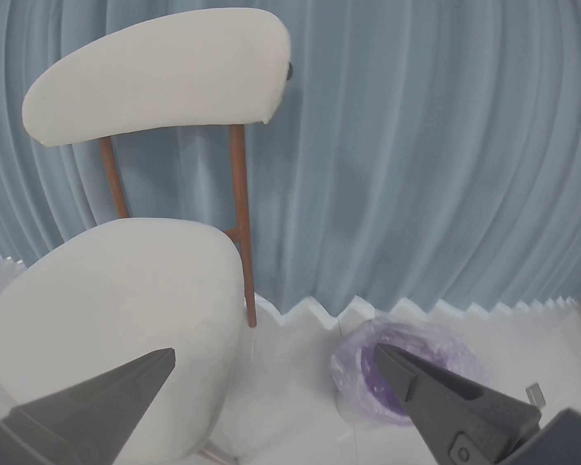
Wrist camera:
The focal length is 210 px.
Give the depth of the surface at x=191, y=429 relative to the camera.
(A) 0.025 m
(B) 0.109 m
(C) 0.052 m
B
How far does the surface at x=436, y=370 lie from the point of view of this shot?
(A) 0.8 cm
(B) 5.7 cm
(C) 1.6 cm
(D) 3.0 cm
B
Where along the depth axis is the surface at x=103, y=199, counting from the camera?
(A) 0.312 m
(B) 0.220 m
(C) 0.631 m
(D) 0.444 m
D
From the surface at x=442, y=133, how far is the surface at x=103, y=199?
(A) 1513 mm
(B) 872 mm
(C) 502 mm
B
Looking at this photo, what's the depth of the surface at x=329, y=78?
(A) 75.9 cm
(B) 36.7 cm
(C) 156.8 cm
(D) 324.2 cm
B
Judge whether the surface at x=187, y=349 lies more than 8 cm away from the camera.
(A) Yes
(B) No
A
